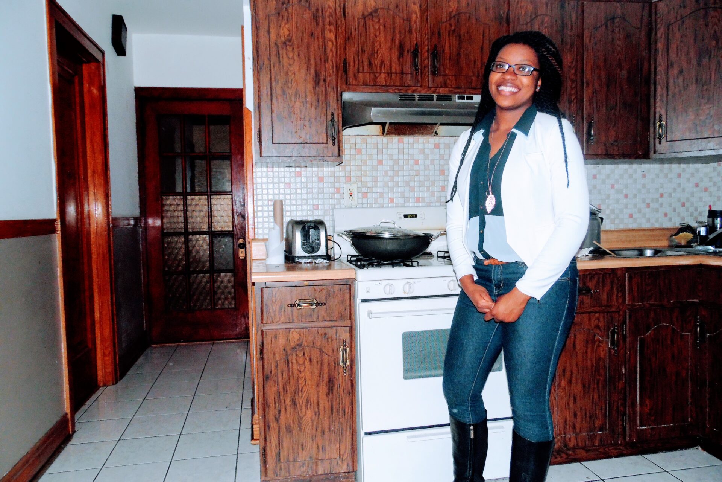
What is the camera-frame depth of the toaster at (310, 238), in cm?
223.4
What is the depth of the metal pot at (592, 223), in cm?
239.1
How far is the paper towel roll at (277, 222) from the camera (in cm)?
221.5
